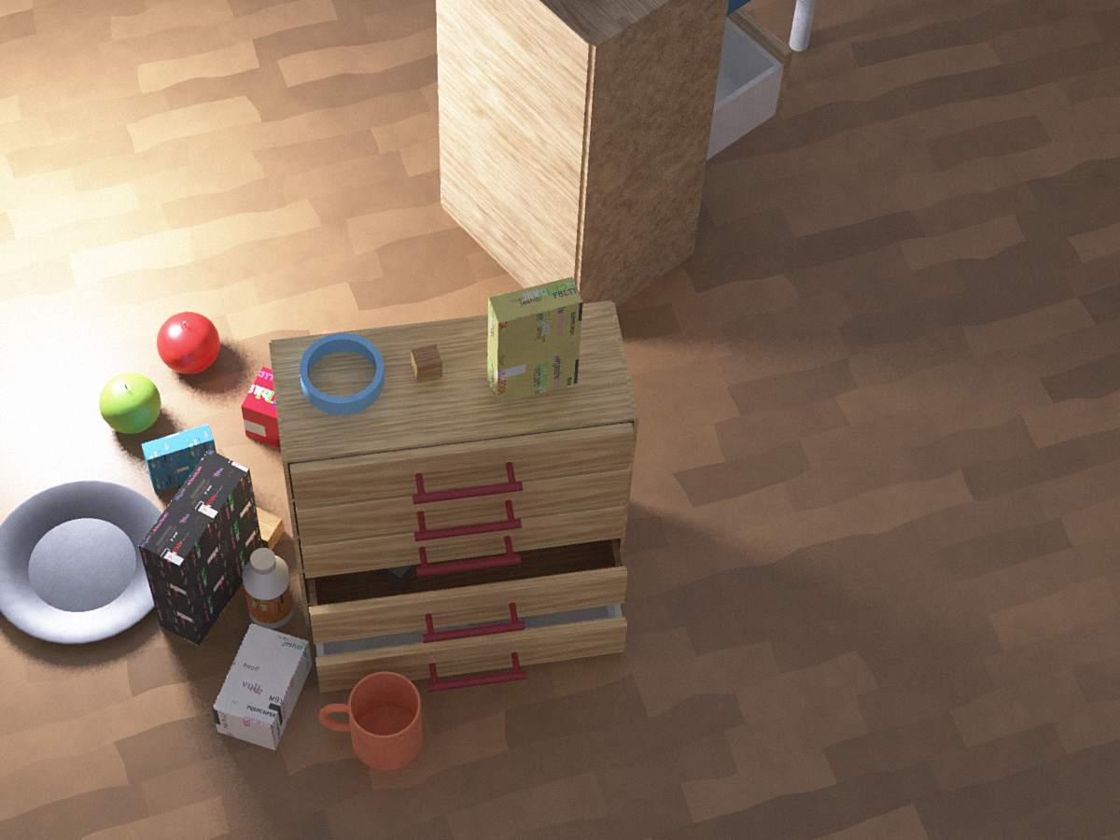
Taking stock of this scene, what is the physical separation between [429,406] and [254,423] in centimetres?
49.6

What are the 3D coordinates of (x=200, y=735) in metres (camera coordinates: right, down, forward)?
(-0.433, 0.380, 2.663)

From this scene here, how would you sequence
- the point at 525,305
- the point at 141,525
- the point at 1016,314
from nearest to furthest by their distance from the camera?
the point at 525,305
the point at 141,525
the point at 1016,314

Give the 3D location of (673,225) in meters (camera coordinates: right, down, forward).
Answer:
(0.152, -0.260, 2.959)

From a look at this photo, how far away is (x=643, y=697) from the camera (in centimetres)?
270.8

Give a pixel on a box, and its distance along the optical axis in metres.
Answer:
(262,686), 2.625 metres

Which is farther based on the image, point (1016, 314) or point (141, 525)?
point (1016, 314)

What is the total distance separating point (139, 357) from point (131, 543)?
28.5 centimetres

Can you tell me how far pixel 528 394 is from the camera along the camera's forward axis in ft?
7.969

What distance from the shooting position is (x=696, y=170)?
2.893m

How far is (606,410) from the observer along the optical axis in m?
2.426

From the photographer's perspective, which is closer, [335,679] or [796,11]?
[335,679]

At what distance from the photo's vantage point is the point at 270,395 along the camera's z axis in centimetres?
283.5

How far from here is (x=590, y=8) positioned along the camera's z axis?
2528 millimetres

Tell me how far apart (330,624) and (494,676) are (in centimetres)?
21.2

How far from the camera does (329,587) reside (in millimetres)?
2672

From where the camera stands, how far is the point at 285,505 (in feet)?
9.301

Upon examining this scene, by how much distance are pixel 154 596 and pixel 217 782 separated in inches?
9.27
